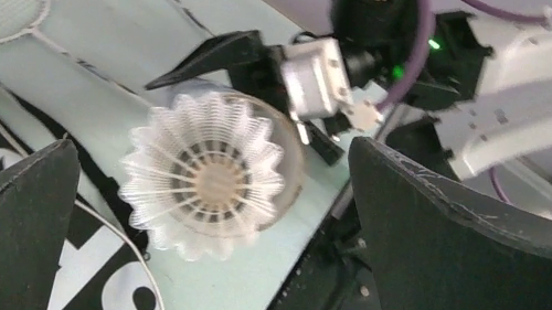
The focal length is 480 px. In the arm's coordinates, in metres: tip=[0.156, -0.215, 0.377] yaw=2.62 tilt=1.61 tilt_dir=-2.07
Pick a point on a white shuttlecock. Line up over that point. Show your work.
White shuttlecock: pixel (201, 188)
Spot straight below the gripper: below the image
Gap right in the image ~ 0.016 m
Gap up in the image ~ 0.023 m
Image right, in the arm's axes = (cos(yaw), sin(yaw)) = (cos(2.62), sin(2.62)) = (-0.867, 0.498)
Image up, in the arm's axes = (-sin(yaw), cos(yaw)) = (-0.498, -0.867)
Move = gap right * image right + gap up * image up = 0.016 * (-0.867, 0.498) + 0.023 * (-0.498, -0.867) = (-0.025, -0.012) m
Goal = tip + move = (0.156, -0.215) + (-0.025, -0.012) = (0.131, -0.227) m
Distance to move = sqrt((-0.025)**2 + (-0.012)**2) = 0.028 m
Lined up to begin with (within 0.02 m)? 0.028 >= 0.02, so no
